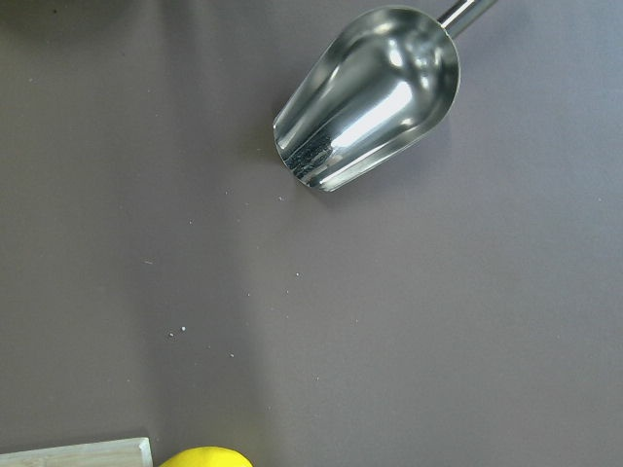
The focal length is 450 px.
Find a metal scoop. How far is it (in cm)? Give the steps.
Pixel: (382, 87)
Edges: (341, 33), (434, 126)
Apparent size = √((434 − 341)² + (126 − 33)²) = 132 px
Physical size ≈ 9.6 cm
Depth = focal length × physical size ÷ apparent size = 450 × 9.6 ÷ 132 = 32.7 cm
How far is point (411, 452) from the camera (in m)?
0.370
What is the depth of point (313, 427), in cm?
37.0
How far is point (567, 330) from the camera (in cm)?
36.7
